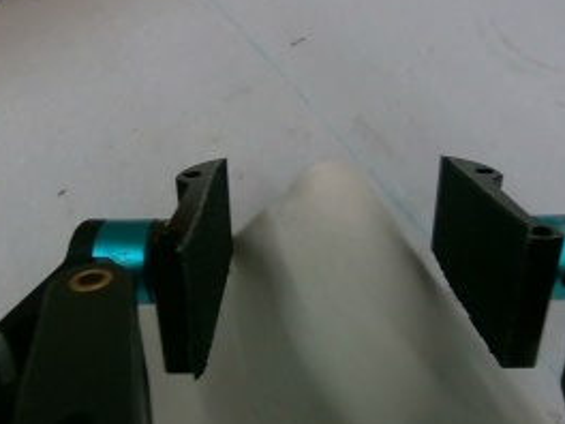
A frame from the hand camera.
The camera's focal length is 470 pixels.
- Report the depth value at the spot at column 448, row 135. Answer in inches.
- approximately 5.1 in
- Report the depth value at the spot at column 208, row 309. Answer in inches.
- approximately 3.2 in
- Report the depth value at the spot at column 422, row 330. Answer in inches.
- approximately 3.7 in
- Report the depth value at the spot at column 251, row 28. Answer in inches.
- approximately 6.2 in
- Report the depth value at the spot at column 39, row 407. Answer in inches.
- approximately 1.9 in
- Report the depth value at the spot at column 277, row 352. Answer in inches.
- approximately 4.4 in
